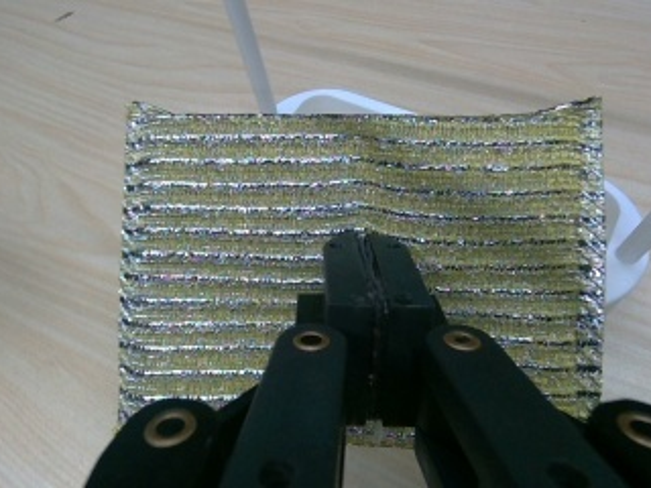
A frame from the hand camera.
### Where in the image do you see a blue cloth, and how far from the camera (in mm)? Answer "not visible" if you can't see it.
not visible

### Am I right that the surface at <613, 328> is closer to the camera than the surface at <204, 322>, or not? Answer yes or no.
no

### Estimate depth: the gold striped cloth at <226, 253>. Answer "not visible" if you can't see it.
106 mm

